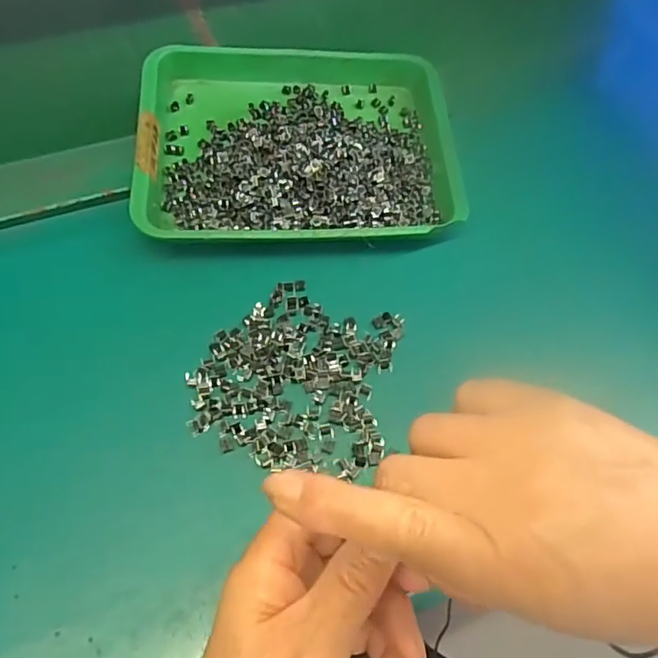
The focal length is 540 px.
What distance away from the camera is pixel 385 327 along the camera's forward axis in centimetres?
33.2

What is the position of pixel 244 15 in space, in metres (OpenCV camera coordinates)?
(-0.075, -0.278, 0.483)

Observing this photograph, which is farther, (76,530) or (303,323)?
(76,530)

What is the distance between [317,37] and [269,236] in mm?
240

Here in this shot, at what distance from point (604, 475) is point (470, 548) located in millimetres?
51

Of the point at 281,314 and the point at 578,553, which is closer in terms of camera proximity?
the point at 578,553

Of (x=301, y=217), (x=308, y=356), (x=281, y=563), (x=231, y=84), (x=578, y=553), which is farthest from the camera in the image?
(x=231, y=84)

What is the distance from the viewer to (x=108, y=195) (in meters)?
0.370

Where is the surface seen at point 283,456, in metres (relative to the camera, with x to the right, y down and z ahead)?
(-0.024, 0.067, 0.286)

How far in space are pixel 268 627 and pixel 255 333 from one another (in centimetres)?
16.7

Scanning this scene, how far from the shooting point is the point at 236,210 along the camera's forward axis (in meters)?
0.353

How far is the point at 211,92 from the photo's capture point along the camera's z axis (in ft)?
1.349

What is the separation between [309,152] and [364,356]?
0.149 metres

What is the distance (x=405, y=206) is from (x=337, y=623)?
26.6cm

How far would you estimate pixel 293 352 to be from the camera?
317 millimetres

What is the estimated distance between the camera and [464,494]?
17.3 centimetres

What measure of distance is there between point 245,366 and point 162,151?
173mm

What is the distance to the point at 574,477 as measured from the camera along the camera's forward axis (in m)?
0.168

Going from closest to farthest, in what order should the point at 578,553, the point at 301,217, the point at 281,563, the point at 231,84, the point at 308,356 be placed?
the point at 578,553, the point at 281,563, the point at 308,356, the point at 301,217, the point at 231,84

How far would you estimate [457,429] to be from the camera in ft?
0.622

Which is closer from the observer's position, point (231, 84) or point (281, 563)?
point (281, 563)

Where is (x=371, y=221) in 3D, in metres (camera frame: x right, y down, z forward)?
(0.028, -0.071, 0.361)

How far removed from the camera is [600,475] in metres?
0.170
